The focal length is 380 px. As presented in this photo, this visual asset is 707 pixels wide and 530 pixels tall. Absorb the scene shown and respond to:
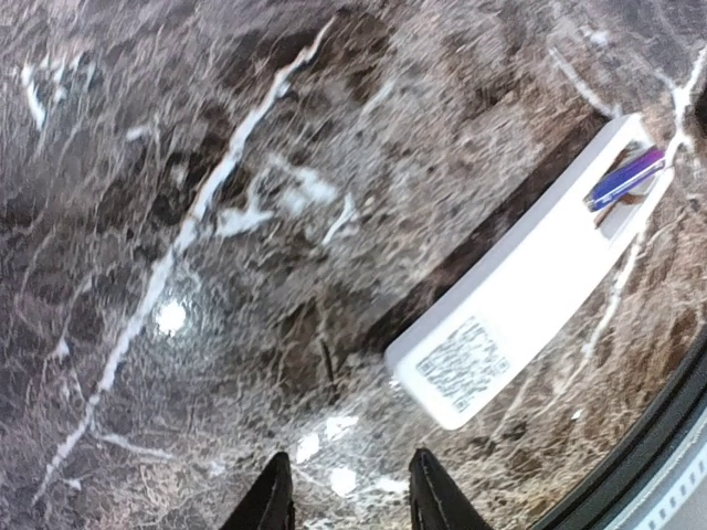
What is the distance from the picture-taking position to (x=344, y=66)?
0.129 metres

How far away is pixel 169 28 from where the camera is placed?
0.401 feet

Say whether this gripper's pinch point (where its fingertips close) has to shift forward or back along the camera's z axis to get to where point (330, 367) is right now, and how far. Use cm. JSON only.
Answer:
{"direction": "forward", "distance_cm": 4.3}

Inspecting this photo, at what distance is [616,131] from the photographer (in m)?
0.118

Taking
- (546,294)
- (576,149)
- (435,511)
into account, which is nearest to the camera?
(435,511)

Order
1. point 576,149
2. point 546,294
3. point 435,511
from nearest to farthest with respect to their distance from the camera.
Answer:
1. point 435,511
2. point 546,294
3. point 576,149

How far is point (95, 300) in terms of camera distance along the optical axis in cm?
12.7

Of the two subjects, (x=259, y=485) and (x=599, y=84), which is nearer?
(x=259, y=485)

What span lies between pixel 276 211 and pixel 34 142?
4.59 inches

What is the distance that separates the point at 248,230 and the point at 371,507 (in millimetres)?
125

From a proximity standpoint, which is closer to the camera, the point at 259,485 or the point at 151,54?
the point at 259,485

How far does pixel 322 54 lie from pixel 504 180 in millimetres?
85

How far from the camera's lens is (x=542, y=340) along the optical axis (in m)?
0.118

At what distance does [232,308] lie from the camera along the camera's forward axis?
13.1cm

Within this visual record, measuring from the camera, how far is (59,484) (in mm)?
129

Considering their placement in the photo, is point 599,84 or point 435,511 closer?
point 435,511

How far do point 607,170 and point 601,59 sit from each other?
0.069 m

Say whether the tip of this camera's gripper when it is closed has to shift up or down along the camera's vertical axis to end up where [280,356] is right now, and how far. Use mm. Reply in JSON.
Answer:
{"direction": "up", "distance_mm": 22}

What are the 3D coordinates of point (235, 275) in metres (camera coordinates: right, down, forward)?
(-0.038, 0.003, 0.131)

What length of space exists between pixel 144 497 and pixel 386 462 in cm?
11.0

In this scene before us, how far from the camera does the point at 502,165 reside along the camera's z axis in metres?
0.135

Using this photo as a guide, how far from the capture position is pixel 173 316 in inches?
5.11

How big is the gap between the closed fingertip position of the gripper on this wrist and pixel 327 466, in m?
0.053

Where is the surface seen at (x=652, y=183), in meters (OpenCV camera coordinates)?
(0.130, -0.035, 0.121)

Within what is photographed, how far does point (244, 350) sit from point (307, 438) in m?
0.042

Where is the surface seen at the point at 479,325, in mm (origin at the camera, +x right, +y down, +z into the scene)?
(44, 19, 116)

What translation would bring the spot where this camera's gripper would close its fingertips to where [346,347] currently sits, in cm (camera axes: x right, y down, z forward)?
(-0.2, -2.5, 4.3)
